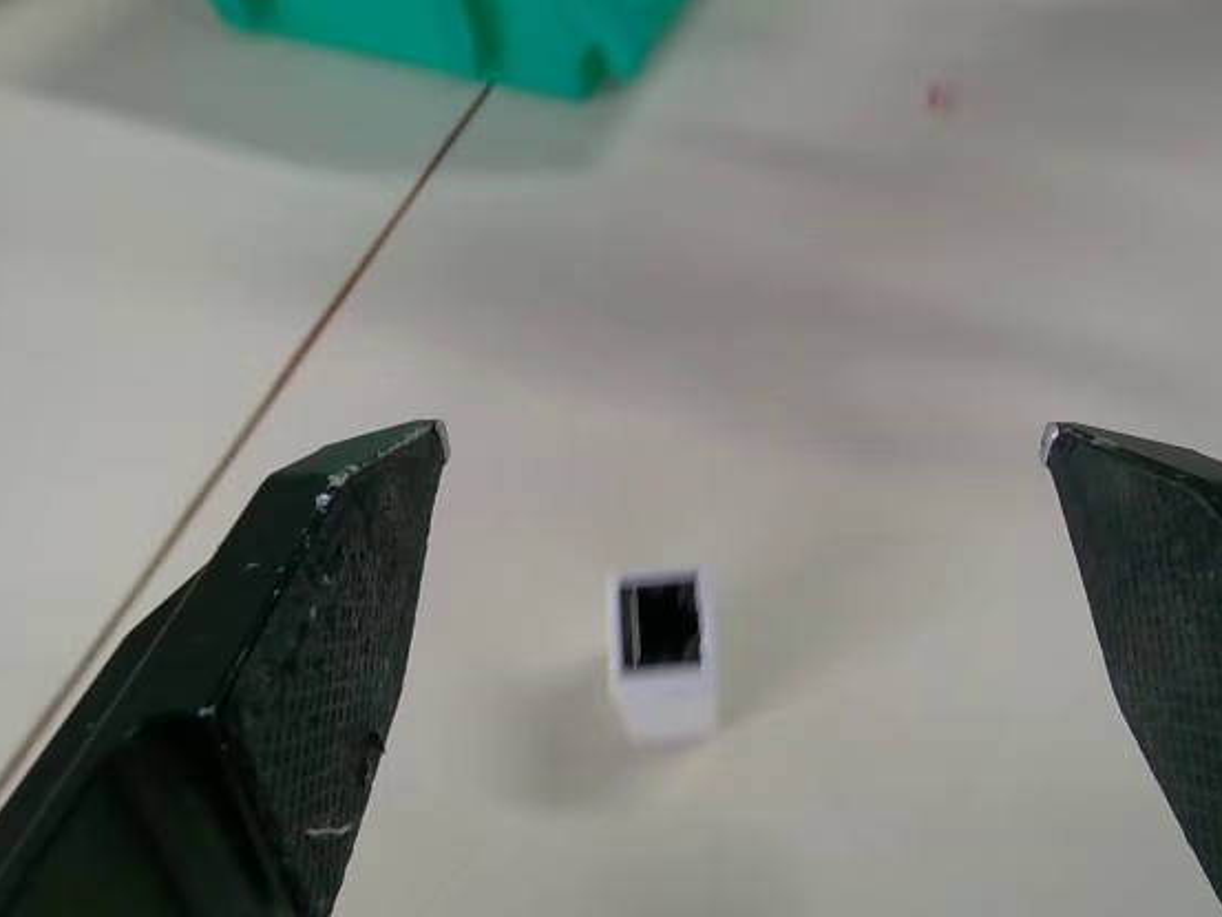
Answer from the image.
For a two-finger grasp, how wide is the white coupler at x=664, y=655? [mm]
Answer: 16
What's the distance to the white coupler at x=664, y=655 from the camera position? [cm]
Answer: 14.2
